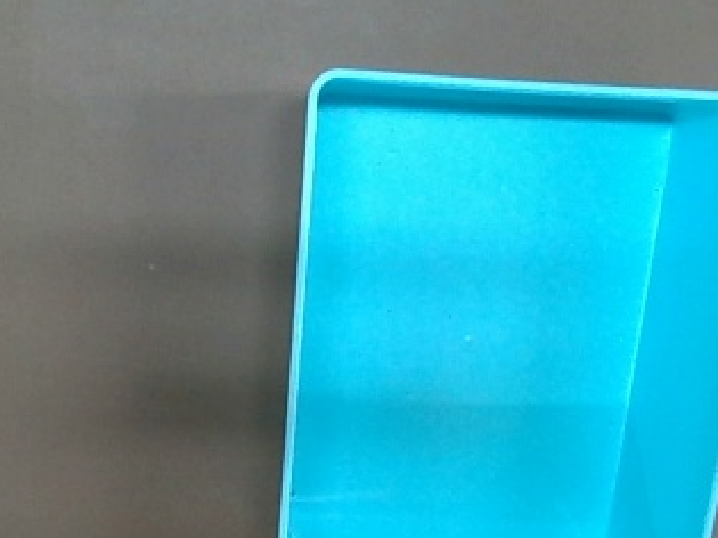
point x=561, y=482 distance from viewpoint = 0.601 m
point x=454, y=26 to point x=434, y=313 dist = 0.174 m
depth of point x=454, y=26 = 0.535 m
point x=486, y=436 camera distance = 0.589 m
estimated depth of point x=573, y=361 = 0.586 m
